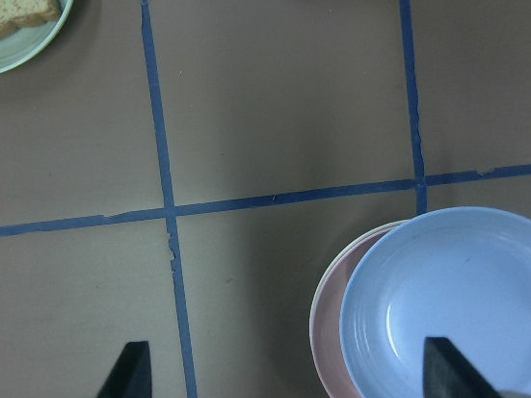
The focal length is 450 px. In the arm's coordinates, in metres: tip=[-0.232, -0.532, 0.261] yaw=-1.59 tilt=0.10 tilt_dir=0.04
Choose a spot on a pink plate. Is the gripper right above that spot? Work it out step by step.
Pink plate: at (333, 374)
Where the gripper would land: (266, 244)
Gap right in the image ≈ 0.060 m
Gap up in the image ≈ -0.122 m
Image right, in the arm's axes = (cos(yaw), sin(yaw)) = (cos(-1.59), sin(-1.59)) = (-0.019, -1.000)
Image up, in the arm's axes = (-sin(yaw), cos(yaw)) = (1.000, -0.019)
Move = gap right × image right + gap up × image up = 0.060 × (-0.019, -1.000) + (-0.122) × (1.000, -0.019) = (-0.123, -0.058) m
Goal = tip + move = (-0.232, -0.532) + (-0.123, -0.058) = (-0.355, -0.590) m
Distance to move = √((-0.123)² + (-0.058)²) = 0.136 m
Lined up (within 0.02 m)? 0.136 ≥ 0.02, so no
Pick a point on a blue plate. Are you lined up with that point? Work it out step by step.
Blue plate: at (462, 274)
Where the gripper would land: (266, 244)
Gap right in the image ≈ 0.184 m
Gap up in the image ≈ -0.030 m
Image right, in the arm's axes = (cos(yaw), sin(yaw)) = (cos(-1.59), sin(-1.59)) = (-0.019, -1.000)
Image up, in the arm's axes = (-sin(yaw), cos(yaw)) = (1.000, -0.019)
Move = gap right × image right + gap up × image up = 0.184 × (-0.019, -1.000) + (-0.030) × (1.000, -0.019) = (-0.033, -0.183) m
Goal = tip + move = (-0.232, -0.532) + (-0.033, -0.183) = (-0.265, -0.715) m
Distance to move = √((-0.033)² + (-0.183)²) = 0.186 m
Lined up (within 0.02 m)? 0.186 ≥ 0.02, so no
